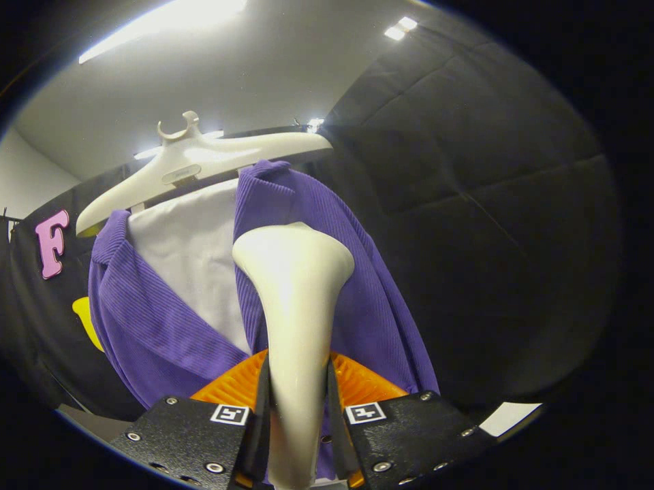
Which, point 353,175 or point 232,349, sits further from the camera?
point 353,175

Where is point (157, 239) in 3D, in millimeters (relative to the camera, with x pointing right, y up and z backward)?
(-167, 8, -175)

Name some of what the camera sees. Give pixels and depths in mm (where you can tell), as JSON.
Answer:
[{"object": "white shirt", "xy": [193, 258], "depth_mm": 187}, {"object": "white plastic hanger", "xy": [193, 164]}, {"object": "purple ribbed jacket", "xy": [159, 333], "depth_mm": 139}, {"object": "cream garment steamer", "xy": [296, 320], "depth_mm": 114}, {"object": "black padded booth wall", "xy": [467, 203], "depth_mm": 505}]

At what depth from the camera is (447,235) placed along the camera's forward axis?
0.586 meters

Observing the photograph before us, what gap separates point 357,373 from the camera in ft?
0.328

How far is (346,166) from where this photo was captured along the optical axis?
0.908m

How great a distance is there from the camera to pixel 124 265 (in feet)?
0.466

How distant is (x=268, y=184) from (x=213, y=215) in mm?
67

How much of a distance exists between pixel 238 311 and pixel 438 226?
0.606m

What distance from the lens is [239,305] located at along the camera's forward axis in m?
0.189

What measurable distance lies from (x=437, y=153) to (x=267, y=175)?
21.44 inches

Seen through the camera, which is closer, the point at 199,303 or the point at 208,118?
the point at 199,303

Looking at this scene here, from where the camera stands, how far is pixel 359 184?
883 mm

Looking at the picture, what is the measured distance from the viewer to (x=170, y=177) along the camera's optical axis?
20.0 cm

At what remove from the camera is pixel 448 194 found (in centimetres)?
54.9

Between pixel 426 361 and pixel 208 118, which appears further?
pixel 208 118

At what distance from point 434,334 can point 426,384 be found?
530 mm

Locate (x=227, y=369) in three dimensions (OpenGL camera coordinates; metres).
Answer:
(-0.081, -0.121, -0.147)
